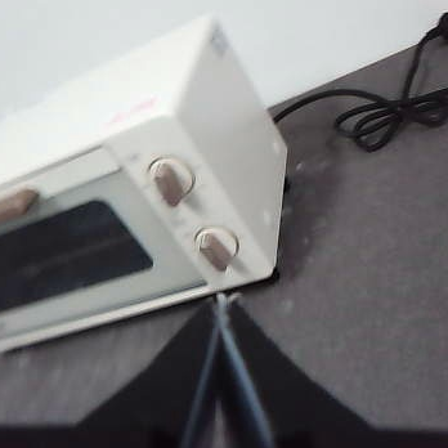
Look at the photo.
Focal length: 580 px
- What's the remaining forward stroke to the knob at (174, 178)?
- around 30.5cm
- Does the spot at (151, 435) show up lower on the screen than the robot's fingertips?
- yes
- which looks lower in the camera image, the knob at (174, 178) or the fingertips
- the fingertips
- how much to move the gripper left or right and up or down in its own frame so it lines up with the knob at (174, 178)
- left by 3.6cm, down by 7.1cm
